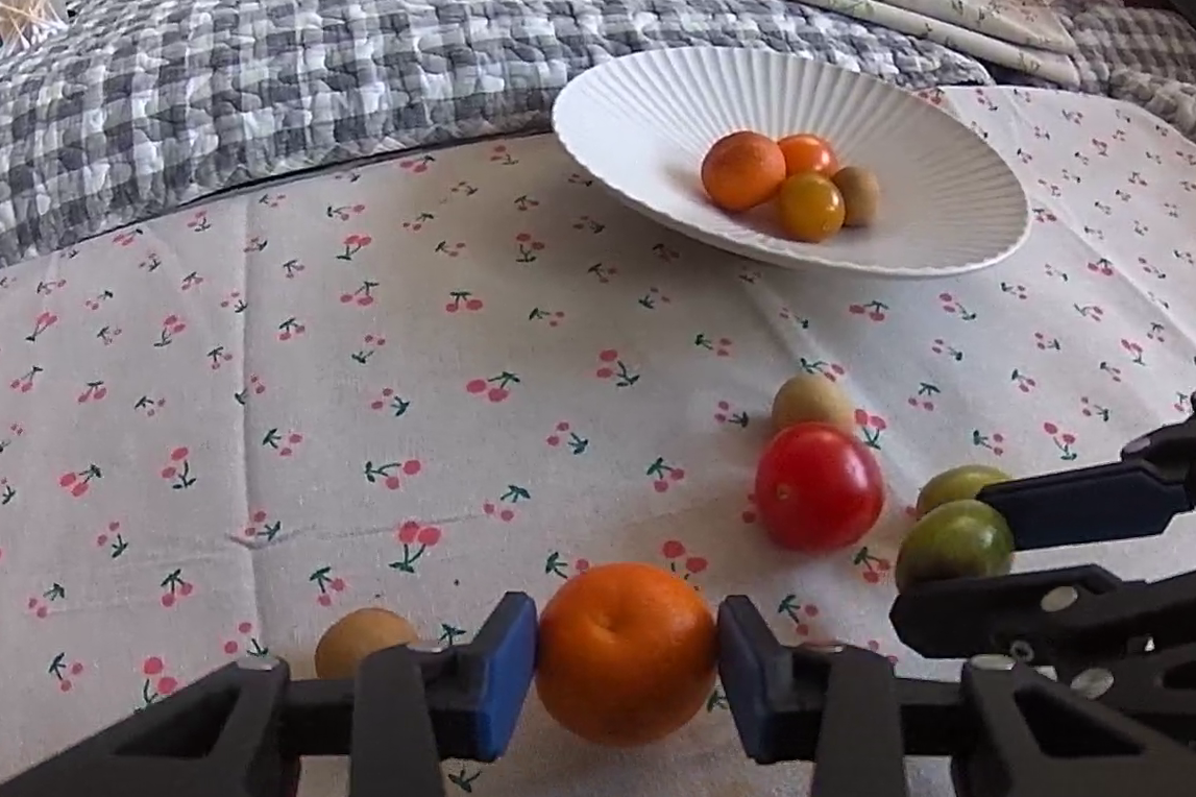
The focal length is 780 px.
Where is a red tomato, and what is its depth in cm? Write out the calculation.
Pixel: (821, 477)
Edge pixels: (755, 487), (883, 487)
Span in the image = 883 − 755 = 128 px
Real span ≈ 3.7 cm
Distance = focal length × real span / span in the image = 780 × 3.7 / 128 = 22.5 cm
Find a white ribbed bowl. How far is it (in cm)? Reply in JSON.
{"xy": [640, 119], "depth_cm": 35.1}
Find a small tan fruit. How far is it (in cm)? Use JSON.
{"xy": [368, 623], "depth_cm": 17.9}
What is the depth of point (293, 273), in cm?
30.3
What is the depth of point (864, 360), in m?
0.284
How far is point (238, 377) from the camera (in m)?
0.261
